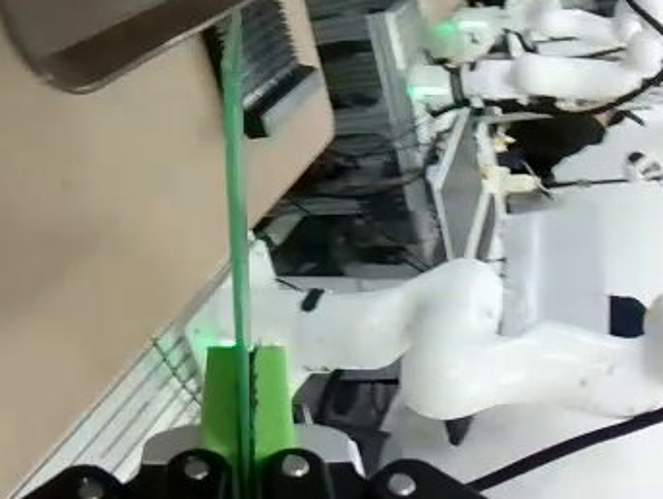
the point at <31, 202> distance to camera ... 1.7 ft
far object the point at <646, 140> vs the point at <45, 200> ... the point at <646, 140>
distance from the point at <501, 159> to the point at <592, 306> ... 3.3 ft
